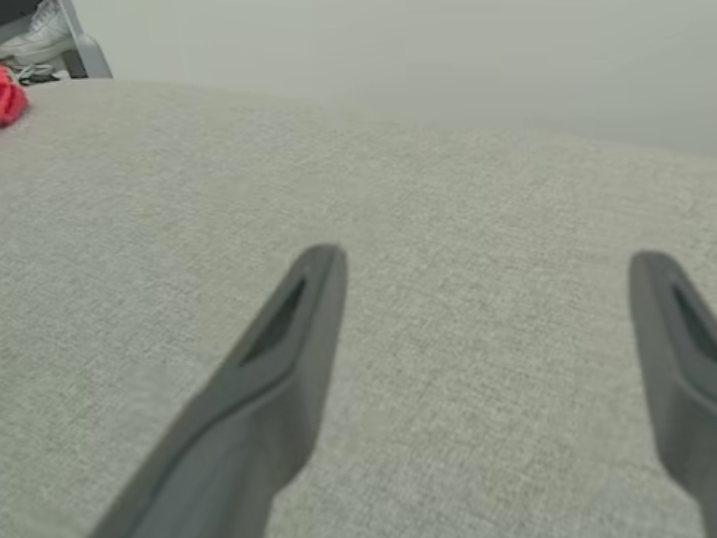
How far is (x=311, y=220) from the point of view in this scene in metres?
0.340

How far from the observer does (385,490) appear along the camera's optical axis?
21.0 centimetres

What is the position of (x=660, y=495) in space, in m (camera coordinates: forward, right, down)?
(0.185, 0.081, 0.062)

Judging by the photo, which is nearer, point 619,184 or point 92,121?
point 619,184

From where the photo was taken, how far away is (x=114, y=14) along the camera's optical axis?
104.1cm

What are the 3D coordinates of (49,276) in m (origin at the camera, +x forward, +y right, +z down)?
(0.345, -0.133, 0.002)

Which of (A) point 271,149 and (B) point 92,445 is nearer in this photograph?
(B) point 92,445

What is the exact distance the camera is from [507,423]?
21.7cm

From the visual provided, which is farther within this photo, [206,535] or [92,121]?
[92,121]

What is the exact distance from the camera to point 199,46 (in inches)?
38.13

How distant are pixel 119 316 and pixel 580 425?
0.189m

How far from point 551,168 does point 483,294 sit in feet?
0.371

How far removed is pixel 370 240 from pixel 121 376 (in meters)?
0.108

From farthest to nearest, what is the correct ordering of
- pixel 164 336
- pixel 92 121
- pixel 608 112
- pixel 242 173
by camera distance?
pixel 608 112 → pixel 92 121 → pixel 242 173 → pixel 164 336

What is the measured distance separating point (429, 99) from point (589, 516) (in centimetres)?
64.4

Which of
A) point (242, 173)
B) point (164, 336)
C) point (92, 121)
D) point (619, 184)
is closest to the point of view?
point (164, 336)

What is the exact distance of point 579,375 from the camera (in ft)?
0.741

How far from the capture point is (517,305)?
260mm

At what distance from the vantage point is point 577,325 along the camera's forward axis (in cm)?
24.5

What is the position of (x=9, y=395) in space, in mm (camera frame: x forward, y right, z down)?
(284, -122, 44)

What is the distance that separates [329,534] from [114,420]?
0.095 metres

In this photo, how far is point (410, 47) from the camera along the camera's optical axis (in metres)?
0.754

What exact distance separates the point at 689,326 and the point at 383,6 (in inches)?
28.18
